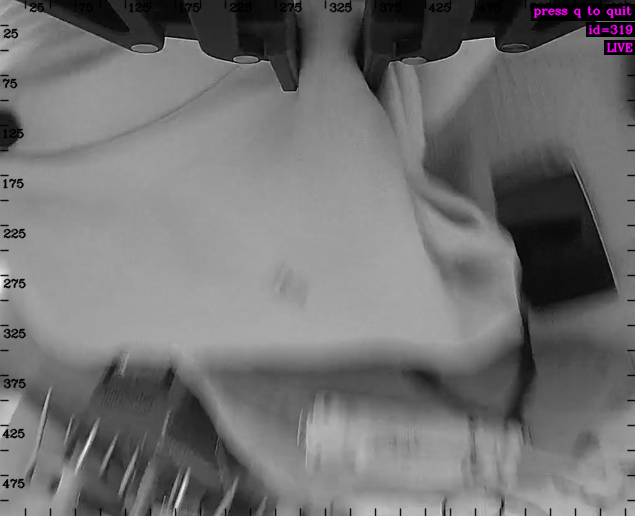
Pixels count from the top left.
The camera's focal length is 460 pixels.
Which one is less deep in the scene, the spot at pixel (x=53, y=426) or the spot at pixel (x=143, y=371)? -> the spot at pixel (x=143, y=371)
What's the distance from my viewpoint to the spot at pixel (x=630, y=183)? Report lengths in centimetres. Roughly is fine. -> approximately 23 cm
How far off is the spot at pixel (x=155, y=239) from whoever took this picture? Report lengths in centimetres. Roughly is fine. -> approximately 18 cm
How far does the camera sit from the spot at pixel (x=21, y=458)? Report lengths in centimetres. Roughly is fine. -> approximately 233 cm
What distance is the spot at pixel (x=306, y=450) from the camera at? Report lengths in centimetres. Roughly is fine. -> approximately 35 cm
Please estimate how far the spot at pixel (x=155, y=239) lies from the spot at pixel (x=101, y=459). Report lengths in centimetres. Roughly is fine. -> approximately 288 cm
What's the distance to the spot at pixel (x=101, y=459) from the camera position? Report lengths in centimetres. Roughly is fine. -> approximately 245 cm
